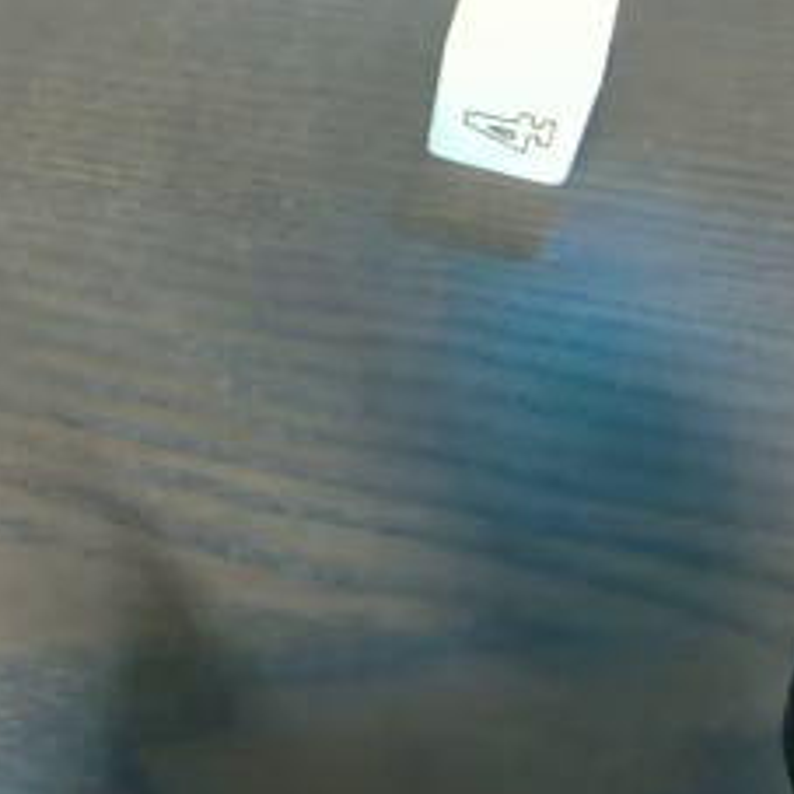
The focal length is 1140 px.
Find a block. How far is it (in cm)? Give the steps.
Position in the image: (536, 15)
Edges: (444, 48), (597, 86)
Size in pixels = √((597 − 444)² + (86 − 48)²) = 158 px
Real size ≈ 2.9 cm
Distance from the camera = focal length × real size / size in pixels = 1140 × 2.9 / 158 = 20.9 cm
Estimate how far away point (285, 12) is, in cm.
26.0
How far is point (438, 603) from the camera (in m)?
0.189
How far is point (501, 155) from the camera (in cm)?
23.0
